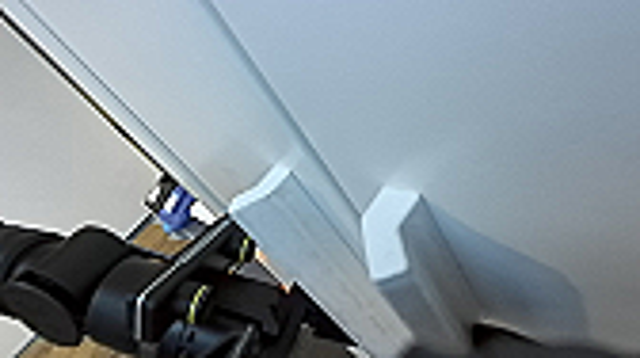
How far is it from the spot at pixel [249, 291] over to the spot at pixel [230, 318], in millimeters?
19mm
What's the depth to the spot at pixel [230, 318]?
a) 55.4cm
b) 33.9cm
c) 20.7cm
c)
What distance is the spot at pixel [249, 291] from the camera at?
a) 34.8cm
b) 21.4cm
b)
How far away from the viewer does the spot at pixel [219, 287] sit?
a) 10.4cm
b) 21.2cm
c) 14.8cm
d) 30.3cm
b)
